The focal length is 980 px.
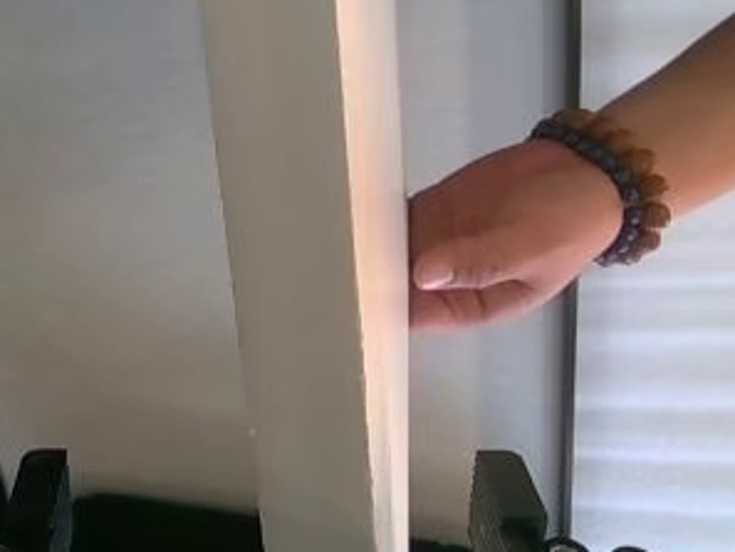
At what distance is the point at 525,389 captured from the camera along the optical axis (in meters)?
1.497

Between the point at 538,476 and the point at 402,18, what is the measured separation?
0.734 metres

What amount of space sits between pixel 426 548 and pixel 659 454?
0.379 m

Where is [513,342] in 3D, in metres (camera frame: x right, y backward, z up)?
(0.204, -1.462, -0.094)

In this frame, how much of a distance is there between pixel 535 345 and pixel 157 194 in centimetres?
58.4

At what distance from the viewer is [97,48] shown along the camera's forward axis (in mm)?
1211

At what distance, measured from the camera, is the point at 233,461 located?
1.511m

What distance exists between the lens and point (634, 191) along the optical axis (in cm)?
42.4

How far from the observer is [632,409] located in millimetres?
1512

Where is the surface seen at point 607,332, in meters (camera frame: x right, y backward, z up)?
(0.332, -1.456, -0.078)

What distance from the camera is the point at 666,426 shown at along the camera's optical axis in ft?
5.004

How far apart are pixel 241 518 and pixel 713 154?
4.046 feet

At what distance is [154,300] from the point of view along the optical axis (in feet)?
4.530

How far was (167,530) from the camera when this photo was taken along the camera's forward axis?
1.528 meters

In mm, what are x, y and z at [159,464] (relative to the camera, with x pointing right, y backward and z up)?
(-327, -1517, -295)

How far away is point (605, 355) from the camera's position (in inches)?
57.97

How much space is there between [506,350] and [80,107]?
697 mm

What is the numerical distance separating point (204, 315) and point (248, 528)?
0.371m
